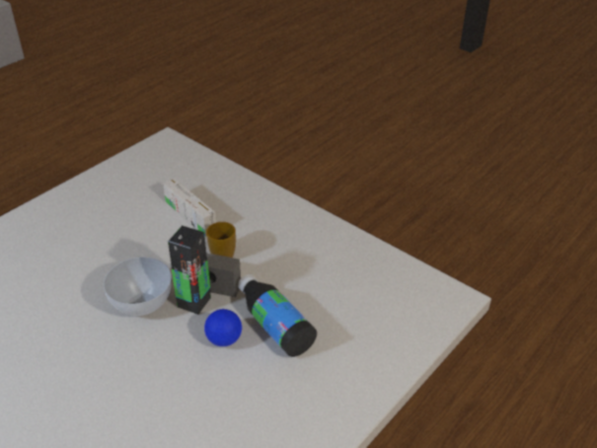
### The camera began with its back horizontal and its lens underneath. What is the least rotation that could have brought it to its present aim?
50°

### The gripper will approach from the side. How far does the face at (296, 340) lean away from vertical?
1°

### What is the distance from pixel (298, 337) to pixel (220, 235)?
10.8 in

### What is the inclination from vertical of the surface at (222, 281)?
0°

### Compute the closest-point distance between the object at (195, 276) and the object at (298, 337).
1.8 in

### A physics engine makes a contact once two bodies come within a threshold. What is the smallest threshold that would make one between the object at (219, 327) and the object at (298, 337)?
0.9 in

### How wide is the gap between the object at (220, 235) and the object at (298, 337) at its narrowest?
3.0 in

